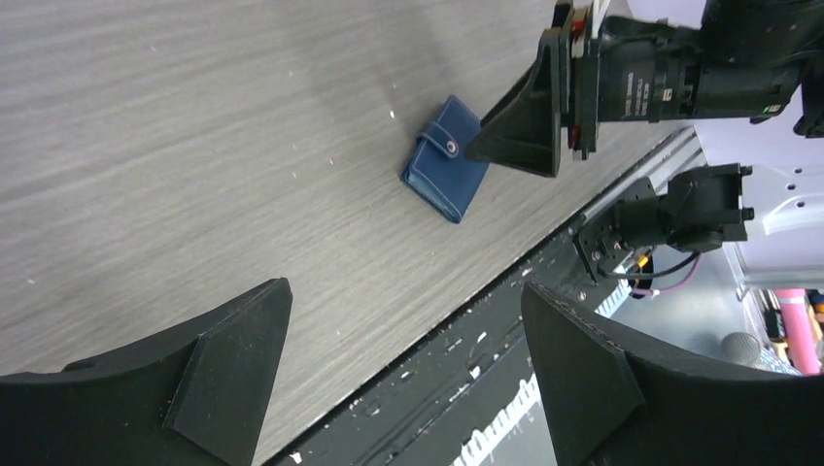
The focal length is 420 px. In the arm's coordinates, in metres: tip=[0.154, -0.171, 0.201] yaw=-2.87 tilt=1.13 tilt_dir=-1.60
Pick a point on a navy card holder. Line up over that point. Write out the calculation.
Navy card holder: pixel (444, 177)
Going straight down, the gripper lands at: (268, 297)
Offset right in the picture ~ 0.148 m
Offset up in the picture ~ 0.111 m
Picture right, in the arm's axes = (cos(yaw), sin(yaw)) = (cos(-2.87), sin(-2.87)) = (-0.963, -0.268)
Picture up, in the arm's axes = (-sin(yaw), cos(yaw)) = (0.268, -0.963)
Move = offset right * picture right + offset up * picture up = 0.148 * (-0.963, -0.268) + 0.111 * (0.268, -0.963) = (-0.113, -0.147) m
New position = tip + move = (0.154, -0.171) + (-0.113, -0.147) = (0.041, -0.318) m
Length of the move = sqrt((-0.113)**2 + (-0.147)**2) = 0.185 m
Lined up before moving (within 0.02 m)? 0.185 >= 0.02, so no
